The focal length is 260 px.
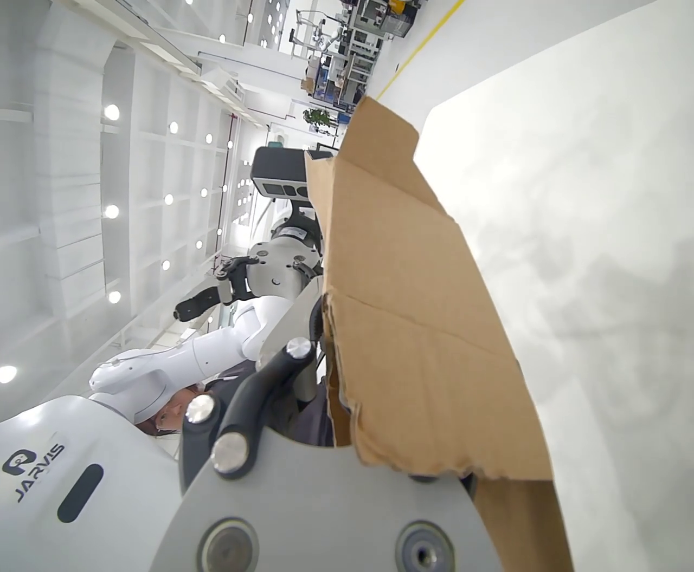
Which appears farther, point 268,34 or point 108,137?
point 268,34

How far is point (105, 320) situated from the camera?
4414 mm

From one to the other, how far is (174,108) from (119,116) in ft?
3.866

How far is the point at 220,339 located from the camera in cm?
53.3

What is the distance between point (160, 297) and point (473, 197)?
671.4 centimetres

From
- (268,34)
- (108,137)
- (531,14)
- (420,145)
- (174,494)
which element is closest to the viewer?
(174,494)

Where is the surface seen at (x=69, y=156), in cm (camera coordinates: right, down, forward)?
(-397.1, -166.9, 352.4)

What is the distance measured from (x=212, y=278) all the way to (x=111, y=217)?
566.8 centimetres

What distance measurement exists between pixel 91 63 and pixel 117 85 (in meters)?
0.504

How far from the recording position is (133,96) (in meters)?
4.016

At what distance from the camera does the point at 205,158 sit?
247.04 inches

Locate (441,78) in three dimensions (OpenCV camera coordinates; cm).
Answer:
(85.7, -159.2, 205.7)

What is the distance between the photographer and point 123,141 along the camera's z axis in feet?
13.591

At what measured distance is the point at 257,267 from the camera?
247 mm

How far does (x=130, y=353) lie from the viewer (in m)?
0.508

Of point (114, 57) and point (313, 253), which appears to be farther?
point (114, 57)

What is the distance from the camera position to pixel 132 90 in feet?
13.005
